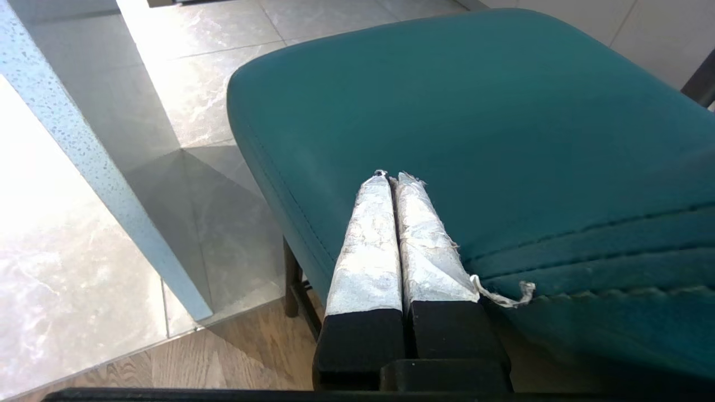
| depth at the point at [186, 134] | 118.5 cm |
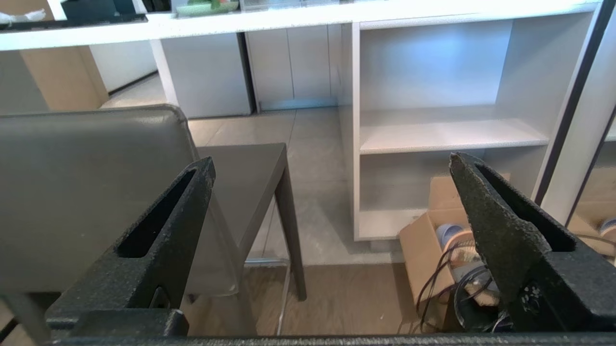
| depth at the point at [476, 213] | 10.1 cm |
